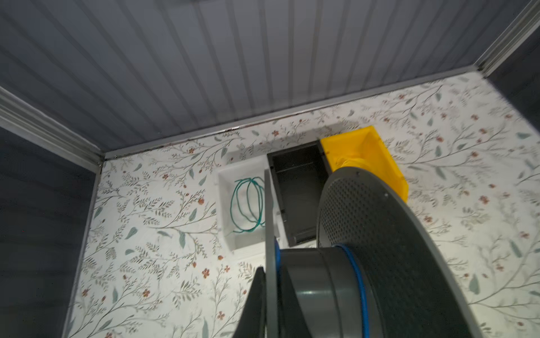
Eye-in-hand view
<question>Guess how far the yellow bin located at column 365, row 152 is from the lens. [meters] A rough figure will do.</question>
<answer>0.45 m.</answer>
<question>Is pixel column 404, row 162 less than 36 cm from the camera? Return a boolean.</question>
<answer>False</answer>
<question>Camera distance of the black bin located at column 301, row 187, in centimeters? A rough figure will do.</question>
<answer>45 cm.</answer>
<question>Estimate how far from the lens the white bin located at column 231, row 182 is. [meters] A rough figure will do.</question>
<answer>0.43 m.</answer>
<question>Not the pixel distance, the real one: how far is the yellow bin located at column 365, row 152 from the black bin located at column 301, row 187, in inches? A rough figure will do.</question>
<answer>7 in.</answer>
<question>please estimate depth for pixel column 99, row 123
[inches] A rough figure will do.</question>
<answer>19 in.</answer>
